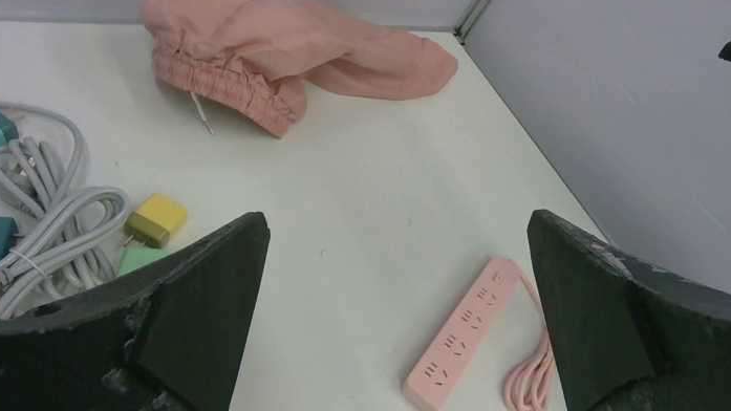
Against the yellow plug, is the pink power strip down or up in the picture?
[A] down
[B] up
[A] down
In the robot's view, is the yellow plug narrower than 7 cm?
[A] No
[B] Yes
[B] Yes
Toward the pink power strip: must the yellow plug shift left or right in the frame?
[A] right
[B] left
[A] right
